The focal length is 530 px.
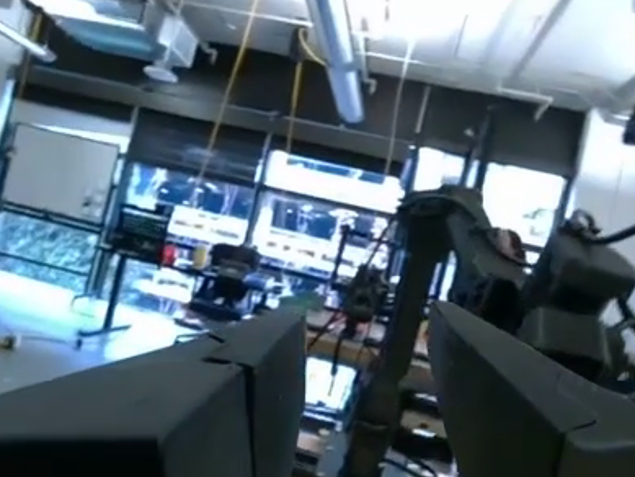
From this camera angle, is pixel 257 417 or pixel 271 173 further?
pixel 271 173

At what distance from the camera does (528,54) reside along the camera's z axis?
409.2 centimetres

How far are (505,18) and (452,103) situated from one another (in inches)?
43.44

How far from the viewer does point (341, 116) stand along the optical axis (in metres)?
4.827

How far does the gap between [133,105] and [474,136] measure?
124.29 inches

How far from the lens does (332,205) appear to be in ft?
15.344

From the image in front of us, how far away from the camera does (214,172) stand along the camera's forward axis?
4.785 metres

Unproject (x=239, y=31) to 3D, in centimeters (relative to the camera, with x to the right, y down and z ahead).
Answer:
(-71.1, -187.3, 477.2)

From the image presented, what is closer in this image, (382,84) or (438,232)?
(438,232)

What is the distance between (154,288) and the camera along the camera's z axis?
14.329 feet

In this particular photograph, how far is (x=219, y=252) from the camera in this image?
3.864 m

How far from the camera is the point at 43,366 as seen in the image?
10.779 feet

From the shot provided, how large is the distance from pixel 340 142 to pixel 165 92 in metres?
1.704

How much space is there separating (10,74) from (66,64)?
0.487 meters

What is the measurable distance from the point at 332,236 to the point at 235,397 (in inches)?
179.27

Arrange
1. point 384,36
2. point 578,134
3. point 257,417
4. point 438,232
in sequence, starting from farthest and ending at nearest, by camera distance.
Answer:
point 578,134 > point 384,36 > point 438,232 > point 257,417

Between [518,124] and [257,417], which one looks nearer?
[257,417]

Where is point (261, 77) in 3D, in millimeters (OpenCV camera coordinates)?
(-519, -1502, 4925)

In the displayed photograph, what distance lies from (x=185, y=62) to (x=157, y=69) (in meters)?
0.266

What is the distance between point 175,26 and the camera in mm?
4669

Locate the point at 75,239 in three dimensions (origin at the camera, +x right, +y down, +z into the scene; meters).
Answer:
(-2.089, 0.006, 4.558)

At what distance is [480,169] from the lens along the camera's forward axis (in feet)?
15.249

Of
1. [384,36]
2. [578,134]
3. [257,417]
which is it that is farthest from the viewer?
[578,134]
